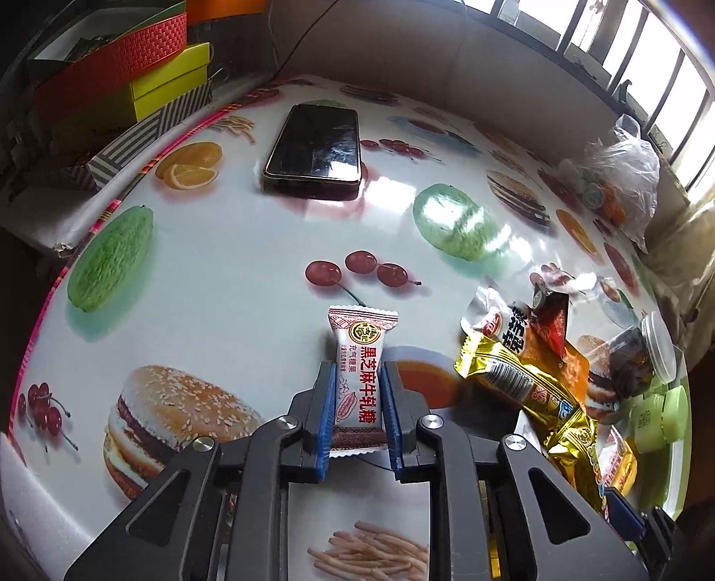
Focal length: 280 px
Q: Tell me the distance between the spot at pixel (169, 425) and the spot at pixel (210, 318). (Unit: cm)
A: Best guess: 6.1 centimetres.
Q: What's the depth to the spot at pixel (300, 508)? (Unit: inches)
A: Approximately 3.8 inches.
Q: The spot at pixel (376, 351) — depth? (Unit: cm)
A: Depth: 12.2 centimetres.
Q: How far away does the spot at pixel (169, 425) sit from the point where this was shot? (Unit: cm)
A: The spot at pixel (169, 425) sits about 10.1 centimetres away.
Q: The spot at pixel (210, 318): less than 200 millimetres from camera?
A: yes
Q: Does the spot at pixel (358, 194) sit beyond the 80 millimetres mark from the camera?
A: yes
